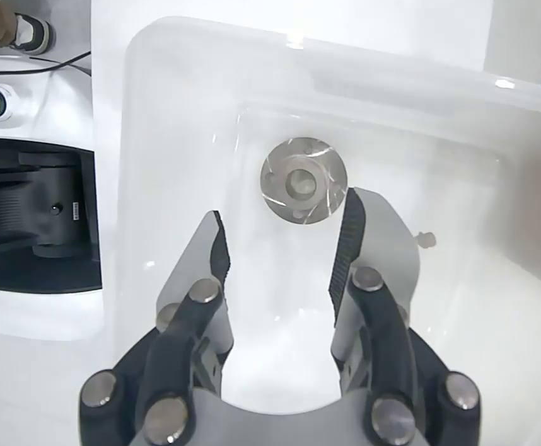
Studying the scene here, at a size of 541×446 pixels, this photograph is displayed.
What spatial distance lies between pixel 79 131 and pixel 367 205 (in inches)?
23.38

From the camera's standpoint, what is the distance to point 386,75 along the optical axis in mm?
177

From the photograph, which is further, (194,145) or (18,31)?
(18,31)

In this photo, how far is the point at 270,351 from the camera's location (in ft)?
0.817

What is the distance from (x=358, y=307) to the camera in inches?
3.07

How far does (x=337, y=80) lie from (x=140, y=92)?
0.136 meters

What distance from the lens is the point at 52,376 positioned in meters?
1.116

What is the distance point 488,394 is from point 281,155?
0.776ft

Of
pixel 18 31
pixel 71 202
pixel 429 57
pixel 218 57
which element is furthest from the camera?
pixel 18 31

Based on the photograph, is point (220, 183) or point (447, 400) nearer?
point (447, 400)

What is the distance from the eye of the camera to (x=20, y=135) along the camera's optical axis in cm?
53.4

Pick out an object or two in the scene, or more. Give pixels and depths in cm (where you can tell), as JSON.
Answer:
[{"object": "metal flange", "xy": [304, 181], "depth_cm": 19.3}, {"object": "clear bin", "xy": [404, 75]}]

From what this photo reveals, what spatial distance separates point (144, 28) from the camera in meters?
0.198

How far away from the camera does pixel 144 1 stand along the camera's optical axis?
0.196 m

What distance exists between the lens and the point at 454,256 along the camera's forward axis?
197mm

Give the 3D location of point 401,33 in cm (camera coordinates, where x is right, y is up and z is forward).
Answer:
(8.0, 11.5, 16.9)

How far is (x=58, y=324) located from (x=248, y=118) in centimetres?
67.3

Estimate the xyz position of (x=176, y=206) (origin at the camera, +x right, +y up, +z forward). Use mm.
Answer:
(-71, 10, 231)
